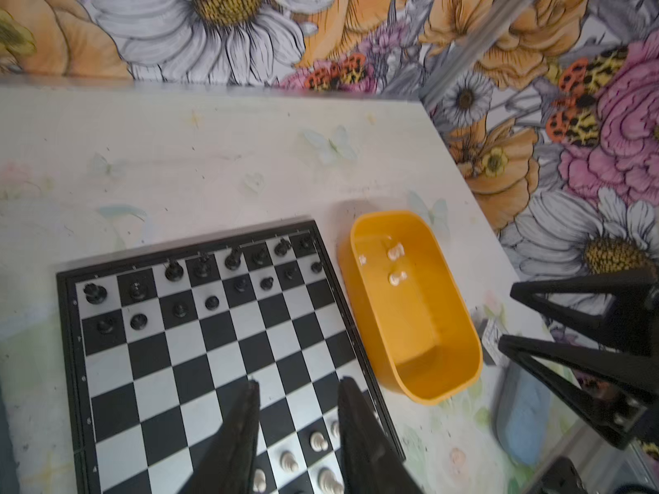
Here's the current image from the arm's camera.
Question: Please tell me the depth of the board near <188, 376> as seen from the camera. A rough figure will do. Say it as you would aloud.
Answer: Eleven inches.

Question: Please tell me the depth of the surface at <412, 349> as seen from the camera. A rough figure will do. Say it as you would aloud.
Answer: Eighteen inches.

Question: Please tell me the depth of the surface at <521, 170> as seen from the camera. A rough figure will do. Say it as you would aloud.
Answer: Twenty-six inches.

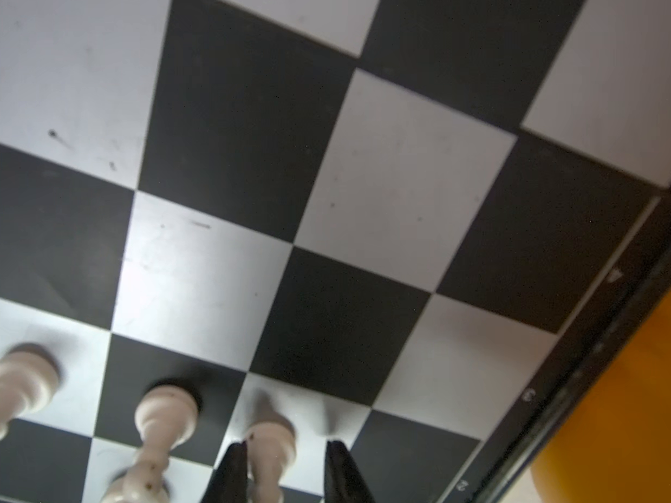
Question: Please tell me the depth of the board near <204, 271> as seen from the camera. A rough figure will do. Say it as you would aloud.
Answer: Three inches.

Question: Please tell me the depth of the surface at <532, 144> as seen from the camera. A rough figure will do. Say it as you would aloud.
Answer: Three inches.

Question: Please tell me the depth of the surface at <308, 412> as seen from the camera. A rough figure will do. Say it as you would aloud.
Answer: Four inches.

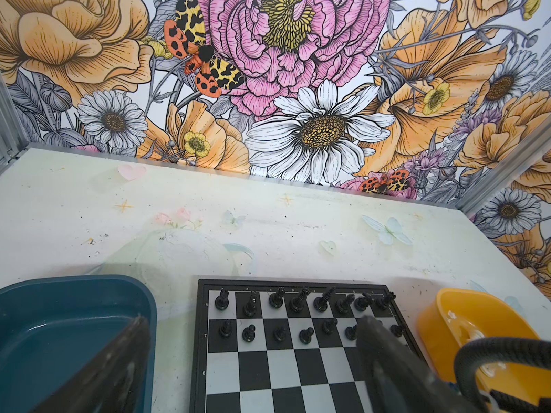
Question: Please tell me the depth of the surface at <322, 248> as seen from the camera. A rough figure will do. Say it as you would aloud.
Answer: Nineteen inches.

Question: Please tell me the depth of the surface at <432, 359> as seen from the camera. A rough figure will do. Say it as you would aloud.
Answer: Fourteen inches.

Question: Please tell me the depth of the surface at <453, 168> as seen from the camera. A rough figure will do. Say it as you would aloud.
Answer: Twenty-eight inches.

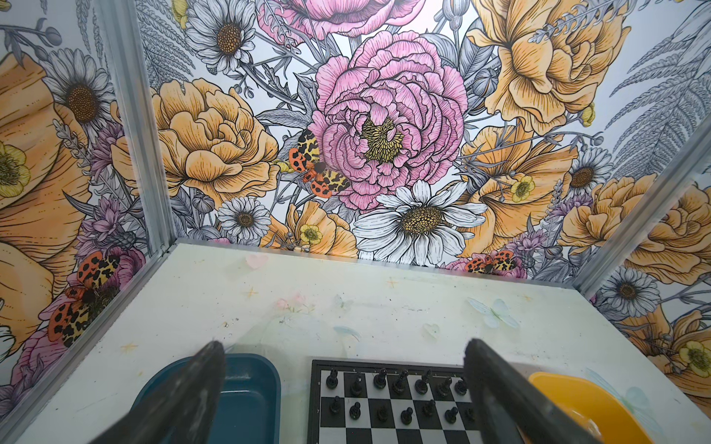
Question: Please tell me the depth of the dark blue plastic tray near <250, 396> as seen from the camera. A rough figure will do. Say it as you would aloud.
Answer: Fourteen inches.

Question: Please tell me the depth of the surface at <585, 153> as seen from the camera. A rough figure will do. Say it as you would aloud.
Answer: Twenty-three inches.

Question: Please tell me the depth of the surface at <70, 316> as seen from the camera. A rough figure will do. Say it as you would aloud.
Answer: Sixteen inches.

